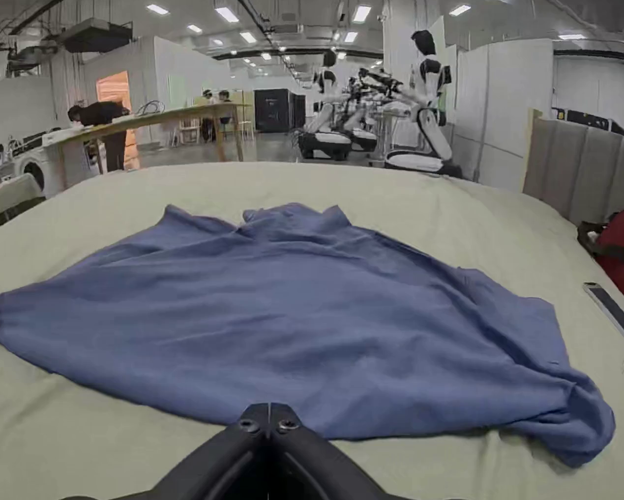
Determine the additional camera distance of point 308,410 over point 345,480.
Answer:
11.1 centimeters
Could you work out the distance between point 131,456 and point 418,475?
Answer:
18.9 centimeters
Can you measure point 345,480 to point 308,410?
Answer:
12.2 centimeters
how far away is point 418,475 from the camera in this shot
Answer:
12.9 centimeters
Looking at this photo, what's the depth of point 384,192?
Answer:
69.2 centimeters
